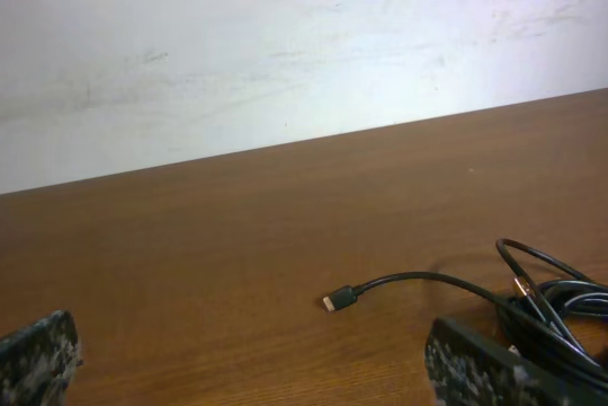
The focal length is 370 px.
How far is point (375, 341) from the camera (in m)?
0.280
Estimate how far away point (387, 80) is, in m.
0.603
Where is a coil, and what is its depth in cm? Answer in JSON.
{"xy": [557, 305], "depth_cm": 26.2}
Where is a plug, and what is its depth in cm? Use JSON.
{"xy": [340, 299], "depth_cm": 31.5}
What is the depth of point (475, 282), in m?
0.317
